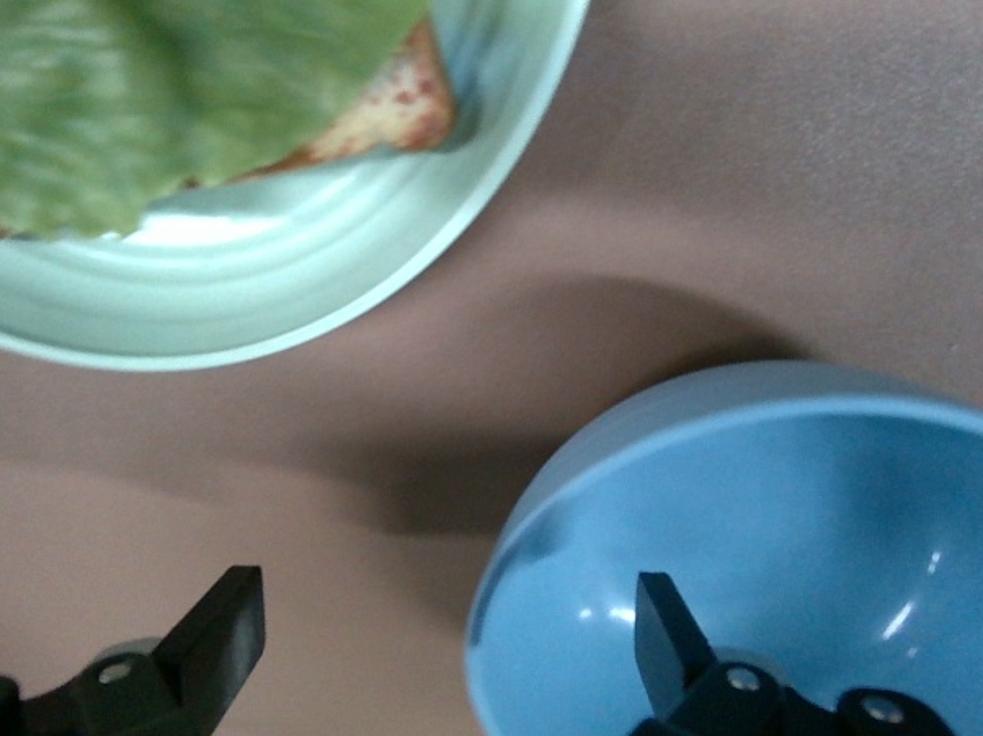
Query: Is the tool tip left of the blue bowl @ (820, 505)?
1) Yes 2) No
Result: 1
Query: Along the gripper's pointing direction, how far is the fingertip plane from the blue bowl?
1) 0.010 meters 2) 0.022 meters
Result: 1
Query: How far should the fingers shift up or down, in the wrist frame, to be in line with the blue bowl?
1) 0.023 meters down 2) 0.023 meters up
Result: 2
